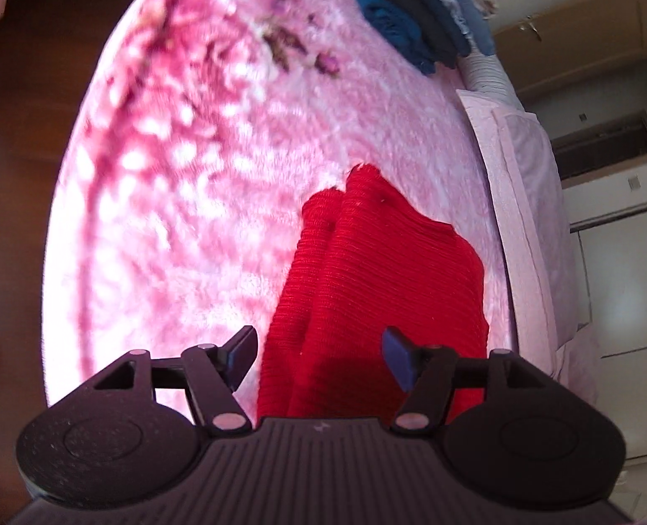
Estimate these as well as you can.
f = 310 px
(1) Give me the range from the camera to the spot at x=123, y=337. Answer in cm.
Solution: 13.2 cm
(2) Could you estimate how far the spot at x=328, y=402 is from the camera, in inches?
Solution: 6.4 in
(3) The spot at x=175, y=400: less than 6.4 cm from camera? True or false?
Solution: false
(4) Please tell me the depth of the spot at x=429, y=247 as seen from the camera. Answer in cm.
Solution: 22.3 cm
